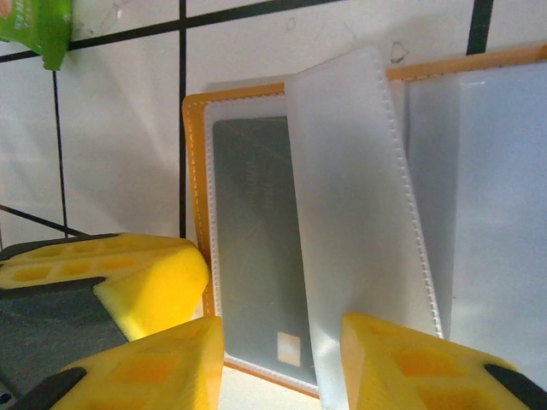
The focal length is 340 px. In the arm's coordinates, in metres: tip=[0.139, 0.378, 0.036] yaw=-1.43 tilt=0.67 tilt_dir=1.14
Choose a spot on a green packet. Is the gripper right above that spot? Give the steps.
Green packet: at (37, 23)
Where the gripper would land: (300, 318)
Error right in the image ≈ -0.134 m
Error up in the image ≈ 0.116 m
Image right, in the arm's axes = (cos(yaw), sin(yaw)) = (cos(-1.43), sin(-1.43)) = (0.140, -0.990)
Image up, in the arm's axes = (-sin(yaw), cos(yaw)) = (0.990, 0.140)
Move = error right × image right + error up × image up = -0.134 × (0.140, -0.990) + 0.116 × (0.990, 0.140) = (0.096, 0.149) m
Goal = tip + move = (0.139, 0.378) + (0.096, 0.149) = (0.235, 0.527) m
Length of the move = √(0.096² + 0.149²) = 0.177 m
Lined up (within 0.02 m)? 0.177 ≥ 0.02, so no
